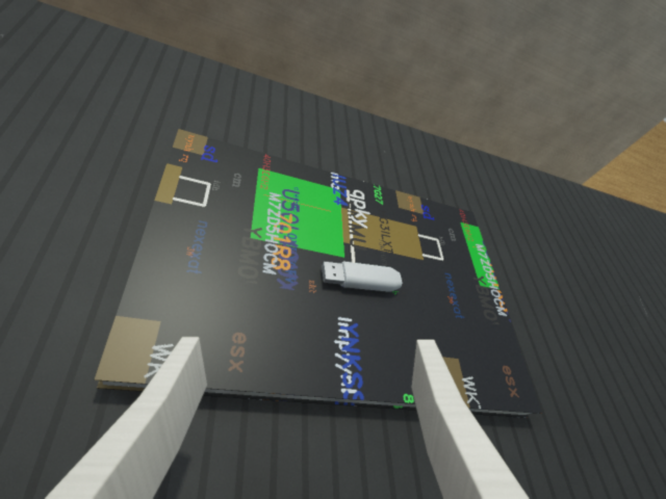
what depth is the book near [277, 306] at
(Unit: cm) -> 20.3
Which of the plug near [361, 276] and the spot at pixel [224, 377] is at the front, depth-wise? -> spot at pixel [224, 377]
Please tell me the depth of the spot at pixel [79, 164] as seen from the camera. (Unit: cm) -> 22.0
The spot at pixel [96, 140] and the spot at pixel [385, 12]: which of them is farther from the lens? -> spot at pixel [385, 12]
How much distance lies between the plug near [361, 276] and the book near [277, 306], point to point? (Unit: cm) -> 5.4
Of the spot at pixel [396, 466] and the spot at pixel [395, 41], which one is farther from the camera? -> spot at pixel [395, 41]
What's the camera's distance to the spot at pixel [647, 263]? (Unit: cm) -> 42.8
